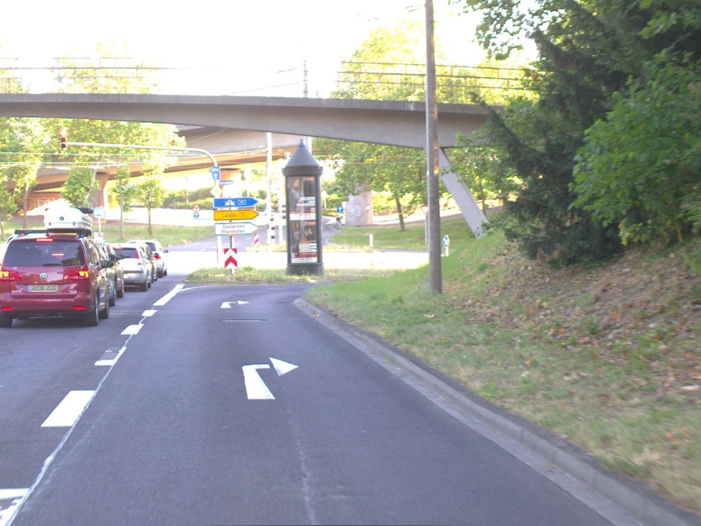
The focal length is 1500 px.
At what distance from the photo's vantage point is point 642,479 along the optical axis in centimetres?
857

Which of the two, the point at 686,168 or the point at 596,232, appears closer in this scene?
the point at 686,168

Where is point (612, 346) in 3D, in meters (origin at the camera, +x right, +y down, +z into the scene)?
(2.89, 0.91, 16.62)

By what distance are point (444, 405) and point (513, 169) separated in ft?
44.5

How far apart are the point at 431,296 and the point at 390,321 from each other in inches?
266

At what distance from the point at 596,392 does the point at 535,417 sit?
1336 millimetres

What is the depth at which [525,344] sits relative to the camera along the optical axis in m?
17.9

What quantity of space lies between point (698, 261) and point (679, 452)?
33.1ft

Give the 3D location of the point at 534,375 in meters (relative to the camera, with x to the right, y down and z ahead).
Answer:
(1.76, 1.07, 14.46)

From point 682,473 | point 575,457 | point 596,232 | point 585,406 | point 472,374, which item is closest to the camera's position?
point 682,473

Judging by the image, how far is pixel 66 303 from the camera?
2564 centimetres

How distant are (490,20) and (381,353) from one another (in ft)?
44.9

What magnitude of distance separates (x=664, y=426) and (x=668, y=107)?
9363 millimetres

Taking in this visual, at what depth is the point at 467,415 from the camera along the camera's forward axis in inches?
516

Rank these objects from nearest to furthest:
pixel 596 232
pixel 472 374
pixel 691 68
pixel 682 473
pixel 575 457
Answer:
pixel 682 473, pixel 575 457, pixel 472 374, pixel 691 68, pixel 596 232

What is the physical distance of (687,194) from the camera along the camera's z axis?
1950 cm

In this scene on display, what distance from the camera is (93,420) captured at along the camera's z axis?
12406 millimetres

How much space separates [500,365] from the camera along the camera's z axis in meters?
15.6

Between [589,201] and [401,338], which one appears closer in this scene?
[401,338]

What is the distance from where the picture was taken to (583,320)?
1884 cm

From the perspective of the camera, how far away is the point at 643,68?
797 inches

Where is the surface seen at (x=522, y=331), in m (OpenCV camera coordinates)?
(2.27, 0.89, 19.81)

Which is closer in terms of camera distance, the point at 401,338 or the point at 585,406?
the point at 585,406
